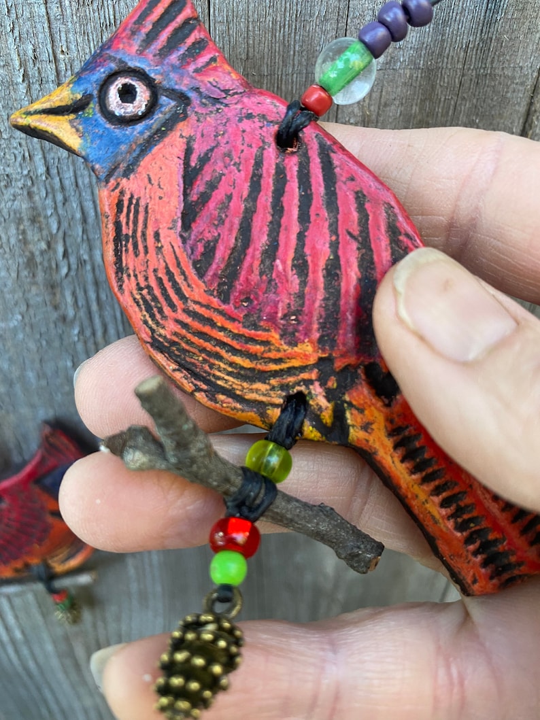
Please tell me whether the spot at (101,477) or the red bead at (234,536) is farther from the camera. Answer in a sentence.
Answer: The more distant is the spot at (101,477).
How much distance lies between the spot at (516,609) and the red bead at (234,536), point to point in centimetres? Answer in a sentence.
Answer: I get 5.2 cm.
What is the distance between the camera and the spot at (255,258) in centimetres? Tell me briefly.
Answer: 10.7 cm, roughly.
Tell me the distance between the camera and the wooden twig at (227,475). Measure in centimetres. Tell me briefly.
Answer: 10.3 cm from the camera.
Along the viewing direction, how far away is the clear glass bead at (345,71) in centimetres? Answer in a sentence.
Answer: I'd estimate 11.2 cm.
